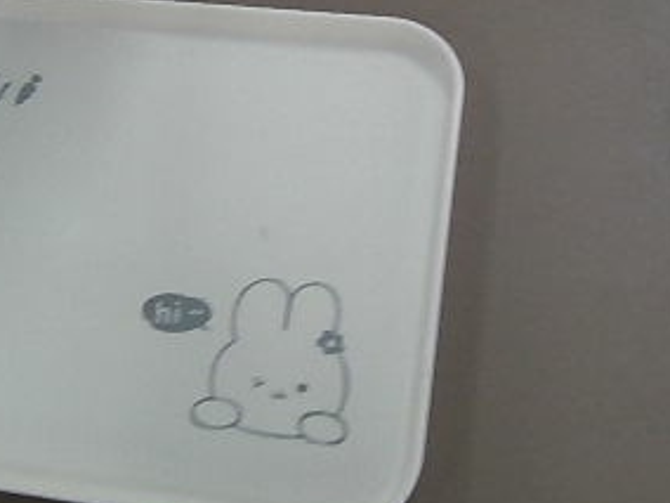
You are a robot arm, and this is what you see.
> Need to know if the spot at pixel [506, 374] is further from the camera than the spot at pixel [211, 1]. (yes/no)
no
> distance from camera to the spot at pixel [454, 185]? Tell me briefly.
About 44.6 cm.
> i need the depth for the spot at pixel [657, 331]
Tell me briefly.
Around 41.5 cm.
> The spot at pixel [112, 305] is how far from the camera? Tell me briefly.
Looks like 44.0 cm.
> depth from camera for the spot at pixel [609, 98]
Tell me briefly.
About 45.5 cm.
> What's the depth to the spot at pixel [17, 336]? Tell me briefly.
Roughly 43.8 cm.
